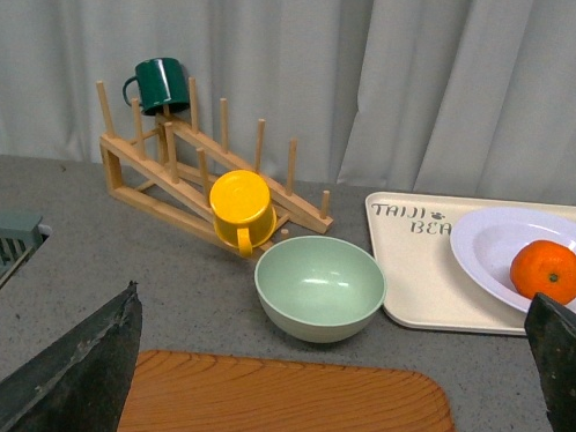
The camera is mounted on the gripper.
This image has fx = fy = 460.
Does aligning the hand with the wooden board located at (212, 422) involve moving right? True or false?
False
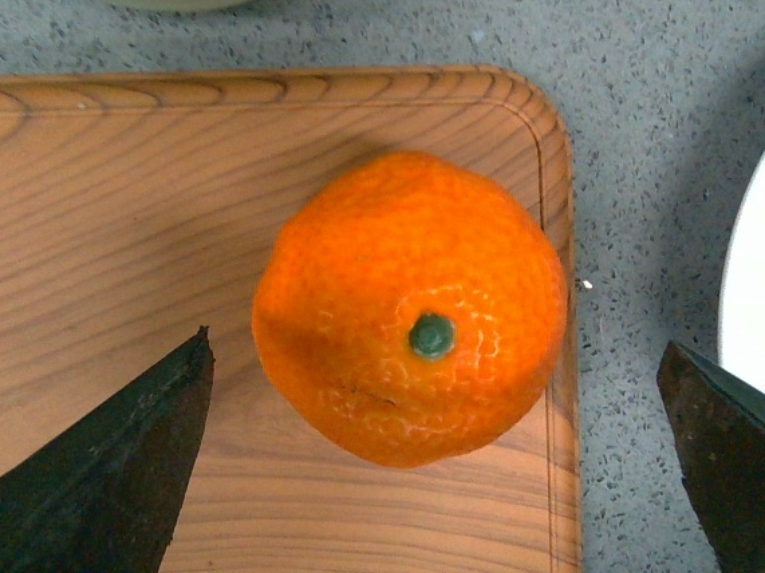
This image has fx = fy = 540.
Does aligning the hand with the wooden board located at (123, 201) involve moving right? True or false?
False
